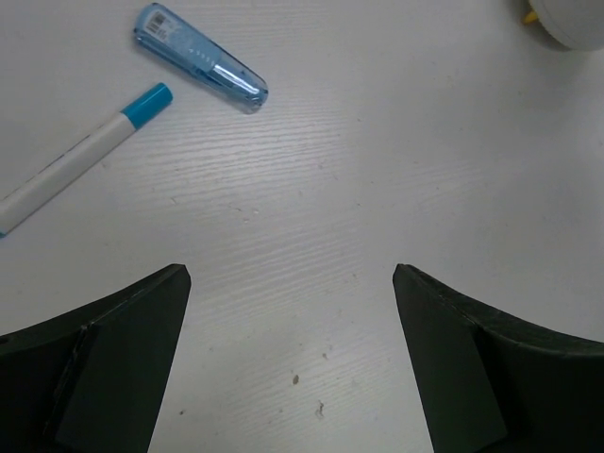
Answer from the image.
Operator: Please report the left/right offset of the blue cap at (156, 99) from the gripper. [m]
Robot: 0.080 meters left.
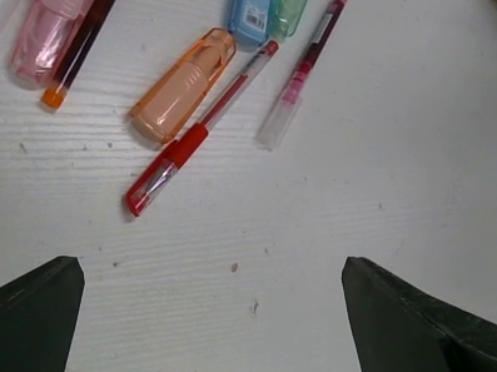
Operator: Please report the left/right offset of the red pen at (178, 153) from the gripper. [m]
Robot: 0.022 meters left.
